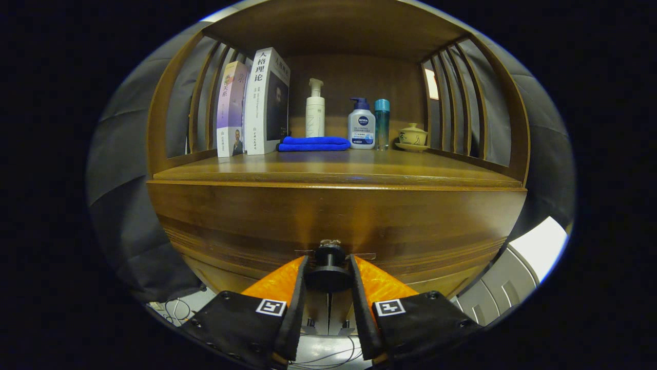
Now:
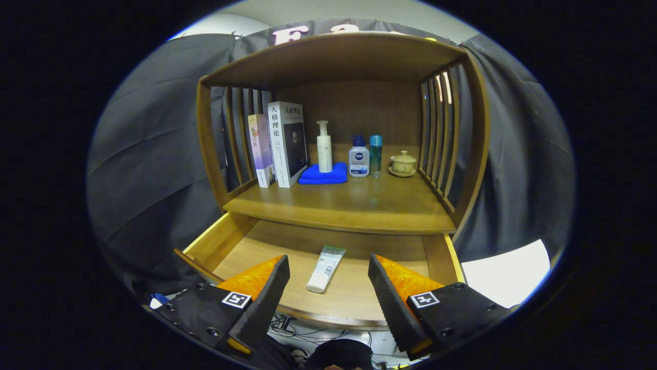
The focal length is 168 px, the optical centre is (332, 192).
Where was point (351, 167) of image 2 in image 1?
[352, 135]
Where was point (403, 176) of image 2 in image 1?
[415, 149]
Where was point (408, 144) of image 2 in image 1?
[412, 121]
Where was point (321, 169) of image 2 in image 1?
[311, 136]
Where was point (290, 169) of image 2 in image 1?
[267, 131]
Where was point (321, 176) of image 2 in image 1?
[313, 140]
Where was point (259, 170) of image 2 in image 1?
[222, 130]
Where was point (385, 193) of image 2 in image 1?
[415, 159]
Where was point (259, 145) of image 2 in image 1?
[229, 96]
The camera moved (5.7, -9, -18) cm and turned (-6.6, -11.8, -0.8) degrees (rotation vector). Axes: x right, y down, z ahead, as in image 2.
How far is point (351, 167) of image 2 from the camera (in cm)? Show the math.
In image 1: (352, 135)
Lens distortion: too large to triangulate
Estimated depth ≈ 49.0 cm
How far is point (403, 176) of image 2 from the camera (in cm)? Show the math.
In image 1: (415, 149)
Lens distortion: too large to triangulate
Estimated depth ≈ 47.2 cm
